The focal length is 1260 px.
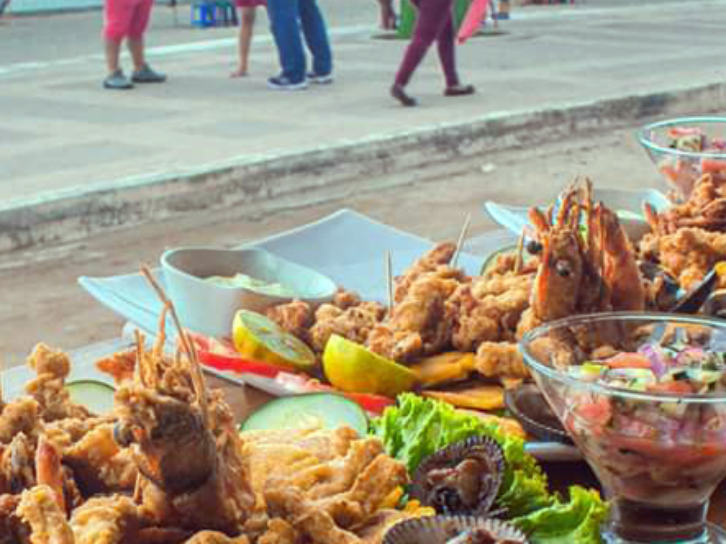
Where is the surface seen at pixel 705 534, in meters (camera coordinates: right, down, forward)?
(0.40, 0.31, 1.55)

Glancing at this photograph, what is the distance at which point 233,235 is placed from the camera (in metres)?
7.45

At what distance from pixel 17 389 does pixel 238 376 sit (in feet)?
1.20

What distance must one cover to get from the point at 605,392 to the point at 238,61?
42.3 feet

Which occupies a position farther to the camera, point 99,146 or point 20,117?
point 20,117

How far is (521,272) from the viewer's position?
236cm

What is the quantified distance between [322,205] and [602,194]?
5381mm

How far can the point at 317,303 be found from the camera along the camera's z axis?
232 cm

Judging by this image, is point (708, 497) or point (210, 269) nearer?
point (708, 497)

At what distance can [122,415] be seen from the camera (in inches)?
49.5

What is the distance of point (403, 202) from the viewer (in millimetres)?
8318

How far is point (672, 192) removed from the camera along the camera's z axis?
3078 millimetres

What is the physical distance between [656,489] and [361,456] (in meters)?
0.34

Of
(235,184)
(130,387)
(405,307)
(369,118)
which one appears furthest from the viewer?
(369,118)

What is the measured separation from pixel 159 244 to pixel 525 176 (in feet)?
9.94

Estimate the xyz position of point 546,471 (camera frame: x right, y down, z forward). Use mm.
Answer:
(247, 272, 1779)

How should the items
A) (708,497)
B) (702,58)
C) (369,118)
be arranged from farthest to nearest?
(702,58)
(369,118)
(708,497)

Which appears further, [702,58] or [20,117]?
[702,58]

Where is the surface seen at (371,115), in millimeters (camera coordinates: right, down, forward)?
(62, -1299, 10510)

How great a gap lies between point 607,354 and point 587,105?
946 cm

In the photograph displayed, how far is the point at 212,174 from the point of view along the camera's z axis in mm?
8081

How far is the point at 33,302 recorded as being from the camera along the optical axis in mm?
6170

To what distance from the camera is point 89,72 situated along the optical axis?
561 inches
